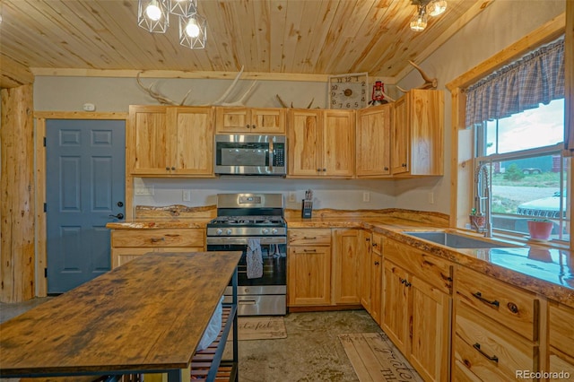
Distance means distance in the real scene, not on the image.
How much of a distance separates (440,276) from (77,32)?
11.7 ft

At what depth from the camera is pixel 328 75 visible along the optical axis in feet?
10.9

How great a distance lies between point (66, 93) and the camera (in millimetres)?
3189

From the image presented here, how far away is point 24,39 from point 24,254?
228 cm

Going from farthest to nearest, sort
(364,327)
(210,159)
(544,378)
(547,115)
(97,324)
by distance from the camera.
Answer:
1. (210,159)
2. (364,327)
3. (547,115)
4. (544,378)
5. (97,324)

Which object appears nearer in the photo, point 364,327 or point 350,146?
point 364,327

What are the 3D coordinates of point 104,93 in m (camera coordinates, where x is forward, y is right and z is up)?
(3.23, -2.22, 1.18)

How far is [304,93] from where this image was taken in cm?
337

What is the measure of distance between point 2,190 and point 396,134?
14.3 feet

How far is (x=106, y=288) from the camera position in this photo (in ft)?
3.56

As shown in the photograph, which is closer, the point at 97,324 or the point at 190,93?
the point at 97,324

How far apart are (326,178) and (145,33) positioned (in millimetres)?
2345

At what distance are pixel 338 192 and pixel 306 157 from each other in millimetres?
710

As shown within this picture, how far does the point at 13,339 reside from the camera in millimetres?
707

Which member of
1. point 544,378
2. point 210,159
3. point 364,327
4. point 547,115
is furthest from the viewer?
point 210,159

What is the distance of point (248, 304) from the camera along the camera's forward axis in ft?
8.73

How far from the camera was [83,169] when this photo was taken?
3.17 metres

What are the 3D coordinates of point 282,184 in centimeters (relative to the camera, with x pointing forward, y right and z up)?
(333, -6, 8)

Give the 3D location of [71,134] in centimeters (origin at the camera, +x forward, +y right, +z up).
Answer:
(317, -257, 67)

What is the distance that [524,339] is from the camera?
3.29ft

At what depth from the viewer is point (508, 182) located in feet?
6.26

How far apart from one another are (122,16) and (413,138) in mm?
2715

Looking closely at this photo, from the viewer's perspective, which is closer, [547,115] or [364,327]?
[547,115]
